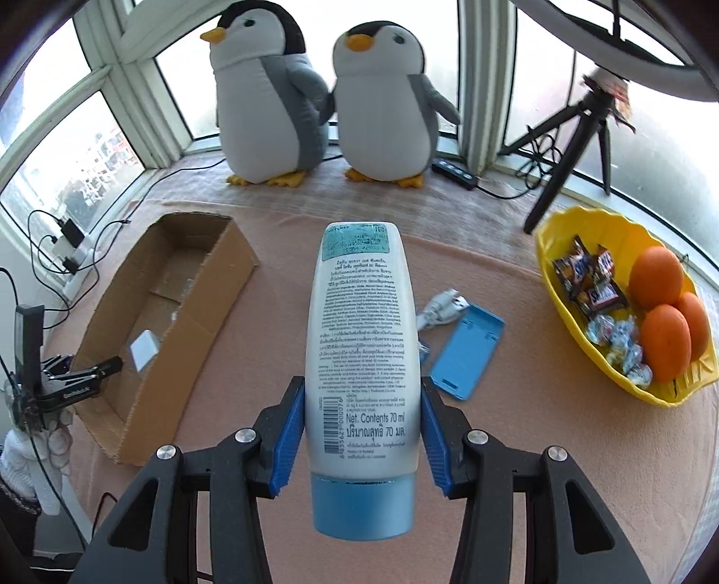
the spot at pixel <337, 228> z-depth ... 13 centimeters
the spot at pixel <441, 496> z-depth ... 16 centimeters
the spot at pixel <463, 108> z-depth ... 26 centimeters
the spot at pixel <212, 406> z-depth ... 22 centimeters
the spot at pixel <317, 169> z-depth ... 37 centimeters
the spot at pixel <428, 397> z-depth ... 10 centimeters
